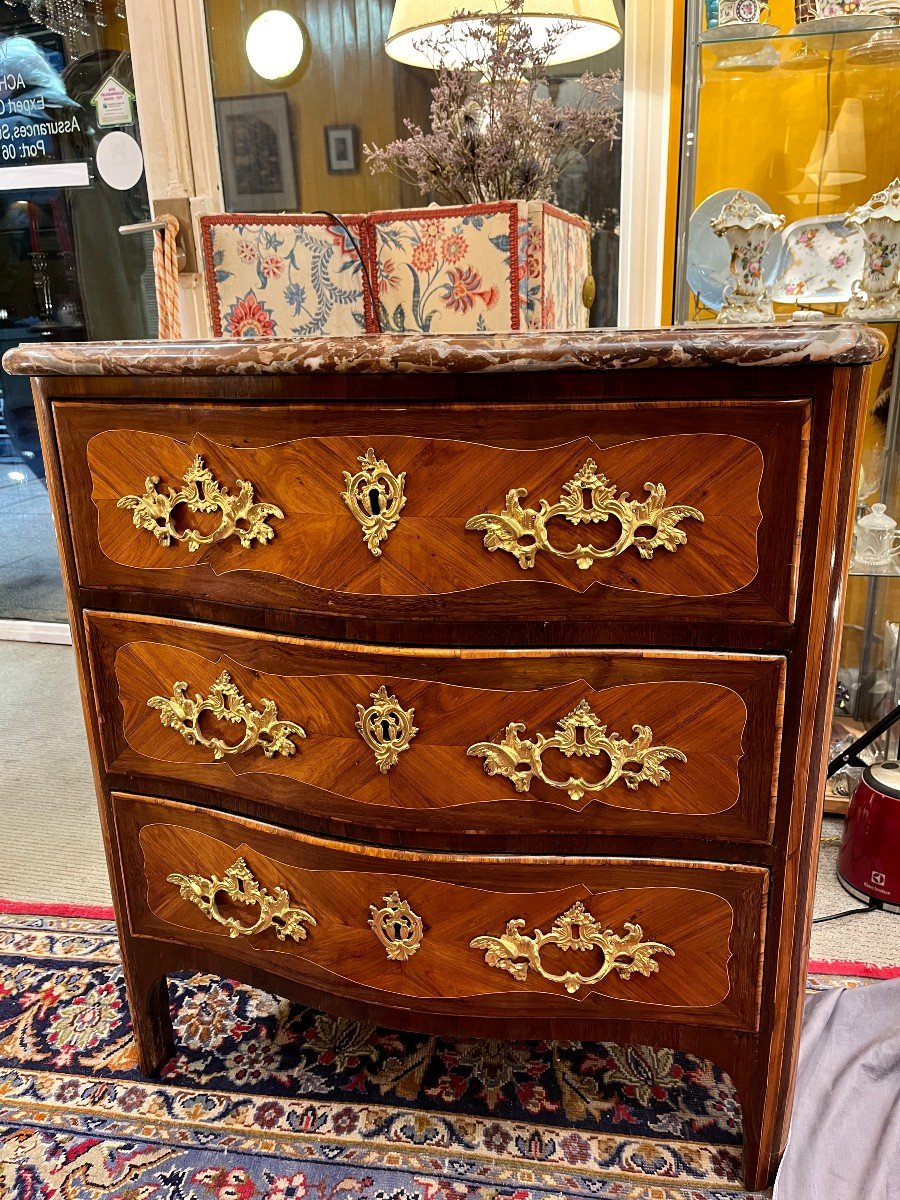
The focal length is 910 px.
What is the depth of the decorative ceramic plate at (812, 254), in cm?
181.7
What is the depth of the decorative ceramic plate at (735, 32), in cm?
171.6
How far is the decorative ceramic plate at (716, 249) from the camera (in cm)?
181.4
